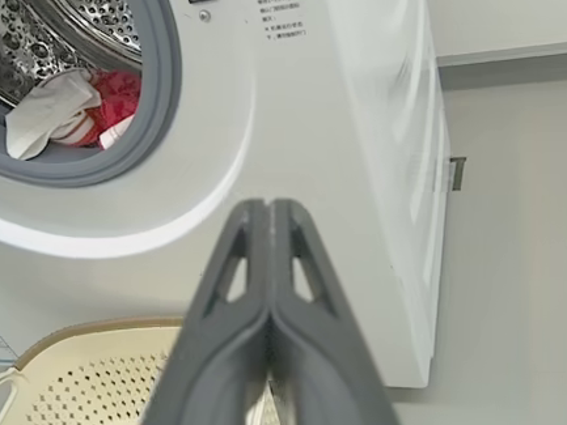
The range from the camera to the surface at [461, 215] is 85.1 cm.
The surface at [420, 304] is at a depth of 61.5 cm.
The 3D distance between the surface at [519, 399] and the surface at [473, 157] comes to 39.5 cm.
The nearer to the camera, of the surface at [473, 157] and the surface at [221, 156], is the surface at [221, 156].
The Euclidean distance from the surface at [461, 215] to the surface at [221, 156] measures 44.5 cm.
